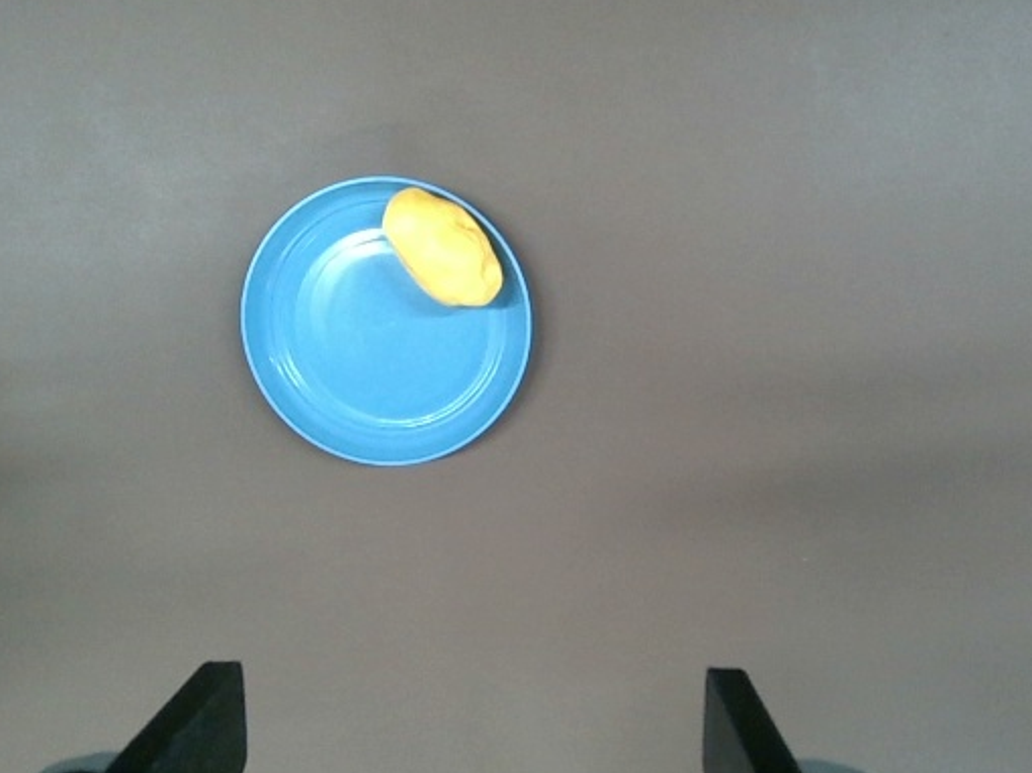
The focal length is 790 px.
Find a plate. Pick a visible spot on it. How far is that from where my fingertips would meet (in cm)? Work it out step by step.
Where the fingertips would meet: pixel (481, 682), depth ≈ 16.4 cm
Plate: pixel (387, 375), depth ≈ 55.6 cm
Forward = object depth − fingertip depth = 55.6 − 16.4 = 39.2 cm
Right of the fingertips ≈ -9.3 cm
Down from the fingertips ≈ -7.6 cm
Straight-line distance = √(forward² + right² + down²) = √(39.2² + (-9.3)² + (-7.6)²) = 41.0 cm
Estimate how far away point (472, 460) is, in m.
0.577
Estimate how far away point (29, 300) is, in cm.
55.0
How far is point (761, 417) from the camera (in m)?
0.575
